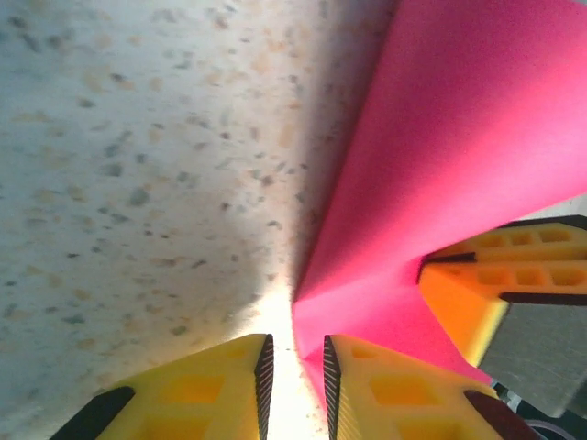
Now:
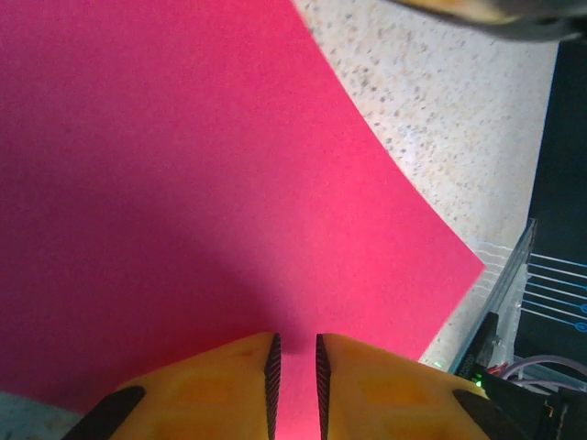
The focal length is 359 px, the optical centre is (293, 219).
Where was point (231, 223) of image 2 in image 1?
[408, 314]
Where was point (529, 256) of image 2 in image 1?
hidden
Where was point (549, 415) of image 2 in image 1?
out of view
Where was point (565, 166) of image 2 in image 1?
out of view
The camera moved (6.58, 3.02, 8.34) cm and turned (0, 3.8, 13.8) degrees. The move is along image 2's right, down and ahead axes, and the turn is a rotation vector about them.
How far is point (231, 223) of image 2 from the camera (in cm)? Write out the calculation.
Match in image 1: (408, 314)
Lens distortion: small
With the camera's turn undone = (408, 314) rotated by (0, -3.8, -13.8) degrees = (401, 285)
Disparity in x = 401 - 231 = 170 px
Pixels from centre = 401 - 293 = 108 px
Depth = (focal length · move right - pixels from centre · move ahead) / disparity = (359 · 6.58 - 108 · 8.34) / 170 = (2362.22 - 900.72) / 170 = 1461.5 / 170 = 8.6 cm
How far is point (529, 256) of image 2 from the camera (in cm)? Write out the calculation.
Match in image 1: hidden, so can't triangulate
Estimated depth ≈ 55.3 cm
